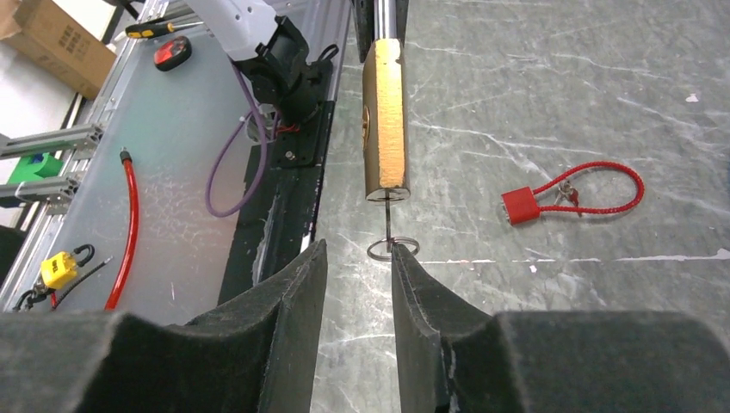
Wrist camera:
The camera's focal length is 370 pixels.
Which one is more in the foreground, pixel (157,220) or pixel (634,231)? Pixel (634,231)
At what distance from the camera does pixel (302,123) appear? 21.9 inches
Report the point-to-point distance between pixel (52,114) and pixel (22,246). 86.7 inches
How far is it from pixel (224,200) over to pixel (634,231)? 20.3 inches
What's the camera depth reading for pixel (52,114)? 89.9 inches
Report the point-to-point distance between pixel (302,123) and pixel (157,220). 10.9 inches
